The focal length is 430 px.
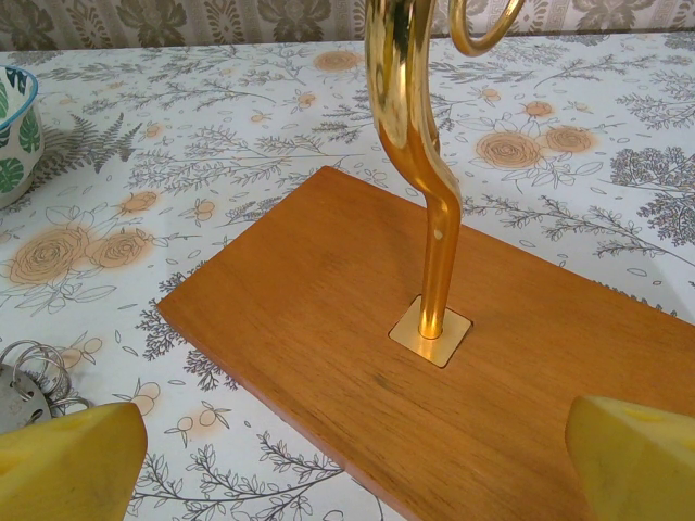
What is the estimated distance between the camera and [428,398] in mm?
152

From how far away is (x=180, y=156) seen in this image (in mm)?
291

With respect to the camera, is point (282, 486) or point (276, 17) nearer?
point (282, 486)

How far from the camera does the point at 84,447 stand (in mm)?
74

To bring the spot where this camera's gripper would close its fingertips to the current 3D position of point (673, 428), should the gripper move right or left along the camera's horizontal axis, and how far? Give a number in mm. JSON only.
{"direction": "right", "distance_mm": 55}

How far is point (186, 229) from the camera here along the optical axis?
0.24m

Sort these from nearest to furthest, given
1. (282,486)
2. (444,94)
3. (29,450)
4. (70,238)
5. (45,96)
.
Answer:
1. (29,450)
2. (282,486)
3. (70,238)
4. (444,94)
5. (45,96)

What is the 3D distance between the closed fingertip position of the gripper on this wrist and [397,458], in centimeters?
5.8

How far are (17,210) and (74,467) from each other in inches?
10.30

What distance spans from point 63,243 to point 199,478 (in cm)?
16.6

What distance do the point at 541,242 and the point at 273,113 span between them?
213mm

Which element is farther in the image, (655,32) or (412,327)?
(655,32)

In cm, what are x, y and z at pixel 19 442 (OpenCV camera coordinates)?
(-5.8, 3.2, 7.3)

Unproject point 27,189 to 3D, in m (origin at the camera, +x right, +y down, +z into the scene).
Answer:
(-0.211, -0.046, 0.273)

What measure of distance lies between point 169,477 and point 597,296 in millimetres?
183

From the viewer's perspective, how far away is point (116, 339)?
19.8 centimetres

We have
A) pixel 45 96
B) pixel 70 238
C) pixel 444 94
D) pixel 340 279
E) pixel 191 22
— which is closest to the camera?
pixel 340 279

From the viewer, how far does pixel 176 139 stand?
30.4 cm

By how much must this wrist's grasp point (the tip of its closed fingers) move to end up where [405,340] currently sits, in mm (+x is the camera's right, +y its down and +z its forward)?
(20, -4, 74)

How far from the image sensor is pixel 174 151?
295mm

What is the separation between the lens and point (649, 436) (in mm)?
70

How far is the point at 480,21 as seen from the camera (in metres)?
0.39

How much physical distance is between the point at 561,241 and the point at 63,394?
24.6 cm

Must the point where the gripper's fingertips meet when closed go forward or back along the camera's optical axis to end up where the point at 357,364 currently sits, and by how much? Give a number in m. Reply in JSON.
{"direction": "forward", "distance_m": 0.070}

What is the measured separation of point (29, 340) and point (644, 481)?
240 mm

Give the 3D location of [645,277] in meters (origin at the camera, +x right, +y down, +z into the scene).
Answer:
(0.141, 0.008, 0.200)

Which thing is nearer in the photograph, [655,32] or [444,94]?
[444,94]
